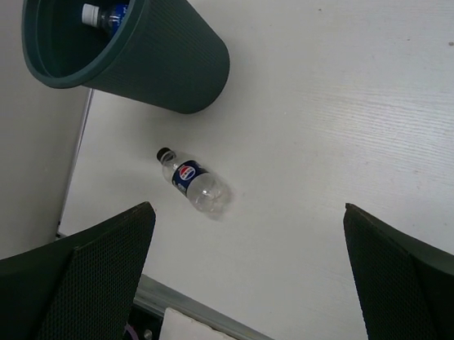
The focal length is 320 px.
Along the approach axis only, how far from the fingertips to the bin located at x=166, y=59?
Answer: 31.8 cm.
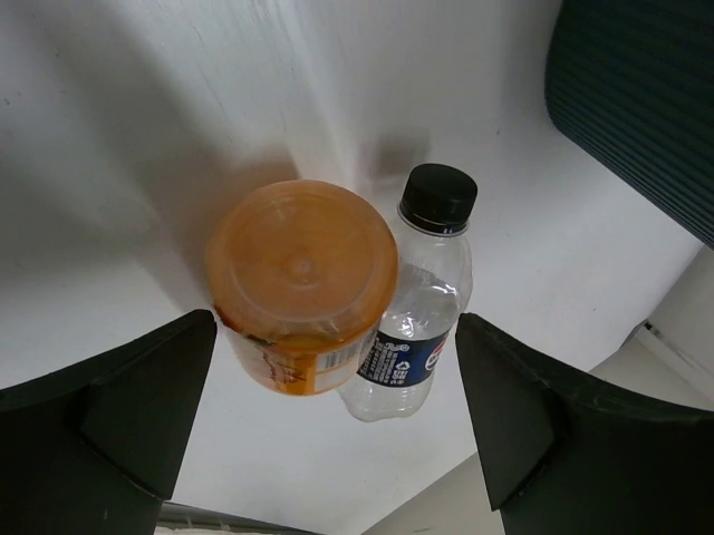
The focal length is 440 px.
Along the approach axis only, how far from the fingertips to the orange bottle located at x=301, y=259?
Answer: 1.1 cm.
